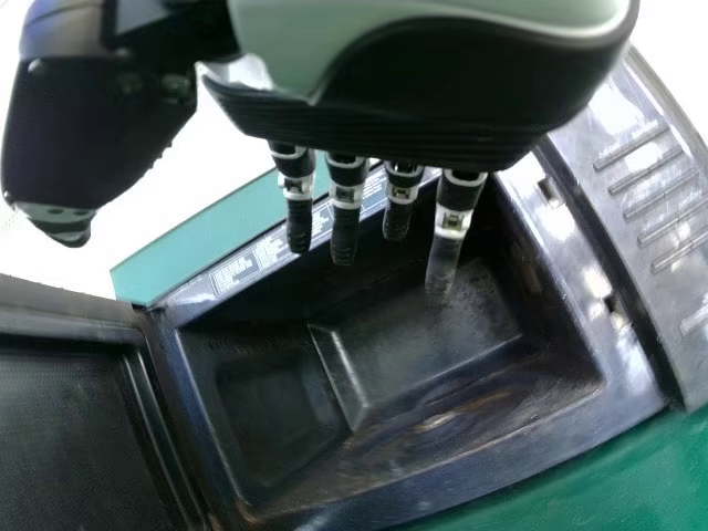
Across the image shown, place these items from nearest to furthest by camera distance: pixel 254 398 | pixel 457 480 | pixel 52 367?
pixel 52 367, pixel 457 480, pixel 254 398

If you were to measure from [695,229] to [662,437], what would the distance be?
0.133 metres

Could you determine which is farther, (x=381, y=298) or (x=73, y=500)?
(x=381, y=298)

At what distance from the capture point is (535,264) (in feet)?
1.047

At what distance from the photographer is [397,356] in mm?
579

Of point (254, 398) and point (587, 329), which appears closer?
point (587, 329)

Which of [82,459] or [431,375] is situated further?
[431,375]

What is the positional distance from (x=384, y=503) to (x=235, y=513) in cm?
13.2

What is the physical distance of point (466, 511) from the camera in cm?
24.5

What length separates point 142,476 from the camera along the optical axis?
0.761 ft

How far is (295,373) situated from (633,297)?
42.2cm

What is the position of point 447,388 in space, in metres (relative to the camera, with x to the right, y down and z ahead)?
(0.110, 0.210, 0.539)

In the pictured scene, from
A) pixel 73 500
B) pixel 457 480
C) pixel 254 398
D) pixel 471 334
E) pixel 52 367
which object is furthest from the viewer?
pixel 471 334

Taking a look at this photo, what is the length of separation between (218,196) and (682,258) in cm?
84.5

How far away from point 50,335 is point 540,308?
468 millimetres

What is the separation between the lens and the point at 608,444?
224mm

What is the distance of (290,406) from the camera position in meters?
0.468

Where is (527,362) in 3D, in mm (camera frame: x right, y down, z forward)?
(198, 154, 469)

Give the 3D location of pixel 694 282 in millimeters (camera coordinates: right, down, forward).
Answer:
(198, 26, 196)

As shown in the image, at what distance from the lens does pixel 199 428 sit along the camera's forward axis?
0.304 metres

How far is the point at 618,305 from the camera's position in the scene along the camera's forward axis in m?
0.237

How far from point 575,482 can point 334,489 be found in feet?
0.635

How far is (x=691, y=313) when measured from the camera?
193 mm
